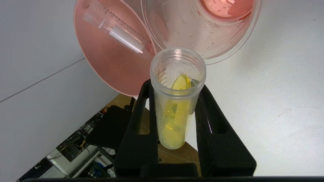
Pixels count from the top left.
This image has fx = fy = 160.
Which has the larger distance to the camera, the pink bowl at (108, 68) or point (304, 118)? -> the pink bowl at (108, 68)
Camera-to-point (38, 168) range? -> 226.5cm
How far from the camera would you say point (16, 89) is? -> 30.7cm
How far is point (89, 60) from where the picture was taken? -> 27.0cm
